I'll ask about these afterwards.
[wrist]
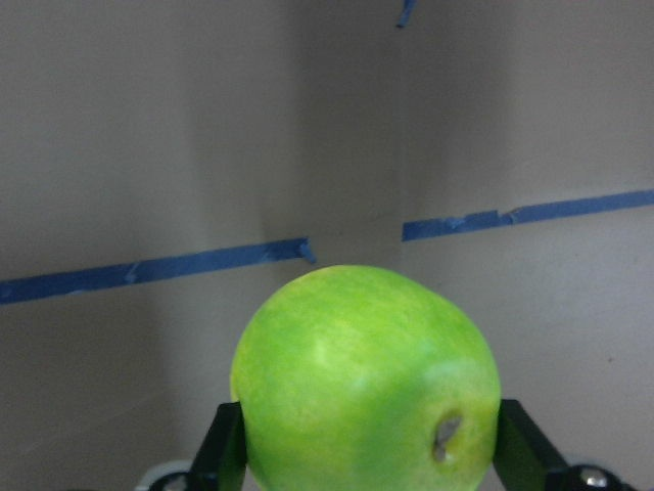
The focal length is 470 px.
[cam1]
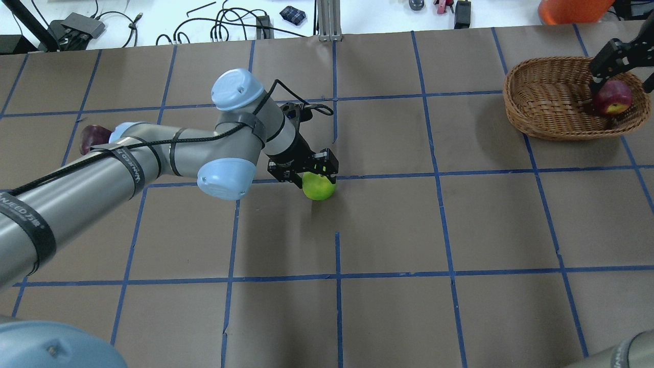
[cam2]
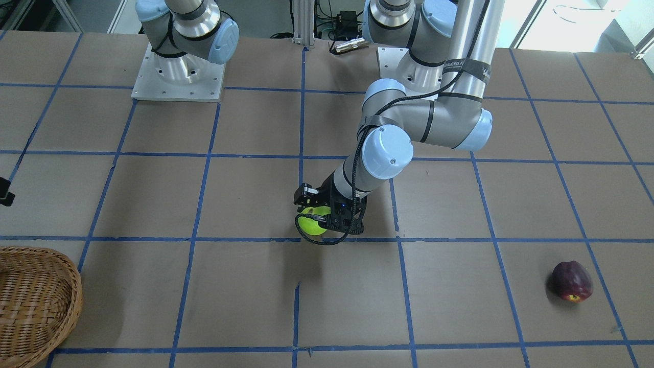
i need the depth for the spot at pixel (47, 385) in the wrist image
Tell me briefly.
Roughly 21.0 centimeters from the viewpoint.

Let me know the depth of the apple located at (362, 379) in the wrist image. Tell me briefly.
13.1 centimeters from the camera.

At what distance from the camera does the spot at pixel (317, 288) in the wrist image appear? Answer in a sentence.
I'd say 15.1 centimeters.

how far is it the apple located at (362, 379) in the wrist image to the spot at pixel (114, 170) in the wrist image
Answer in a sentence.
The distance is about 13.9 centimeters.

